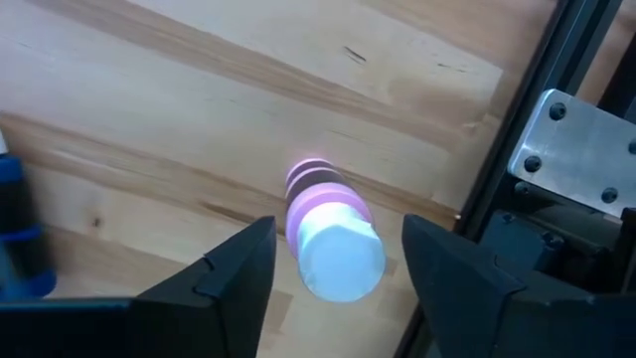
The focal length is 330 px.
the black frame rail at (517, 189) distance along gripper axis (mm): 67
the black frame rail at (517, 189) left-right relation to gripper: right
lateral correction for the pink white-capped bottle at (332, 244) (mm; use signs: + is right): -6
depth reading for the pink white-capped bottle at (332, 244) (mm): 94
